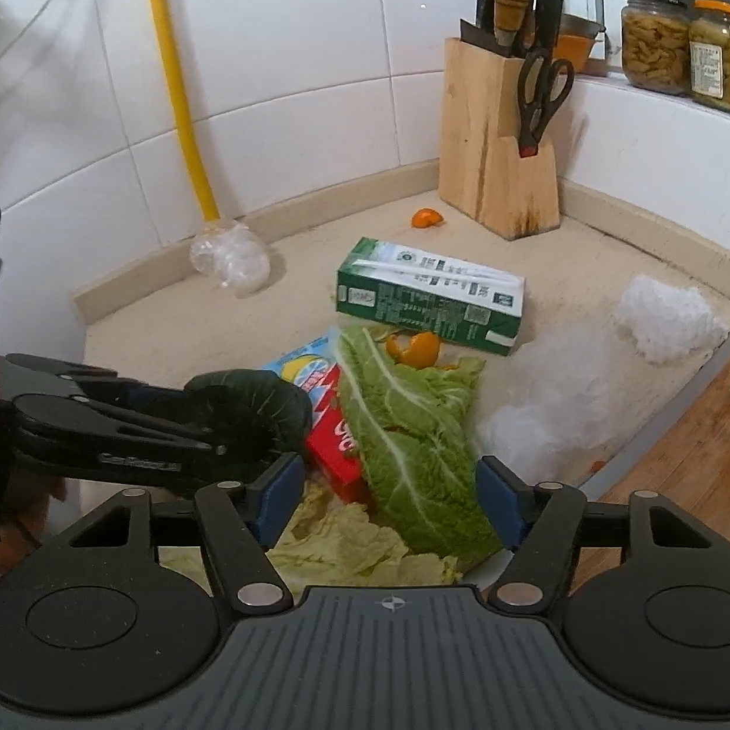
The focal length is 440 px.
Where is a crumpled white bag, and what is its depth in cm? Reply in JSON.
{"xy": [565, 395], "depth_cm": 21.8}
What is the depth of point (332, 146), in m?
0.487
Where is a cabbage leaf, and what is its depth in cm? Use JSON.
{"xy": [412, 430], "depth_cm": 20.7}
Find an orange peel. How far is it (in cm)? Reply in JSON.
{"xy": [415, 348], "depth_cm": 27.1}
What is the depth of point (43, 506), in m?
0.153
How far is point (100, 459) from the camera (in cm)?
14.7
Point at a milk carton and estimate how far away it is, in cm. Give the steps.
Location: (429, 301)
Opposite edges: (337, 271), (521, 318)
Span in the image = √((521 − 337)² + (318 − 271)²) = 190 px
Actual span ≈ 12.8 cm
Depth = focal length × actual span / span in the image = 440 × 12.8 / 190 = 29.6 cm
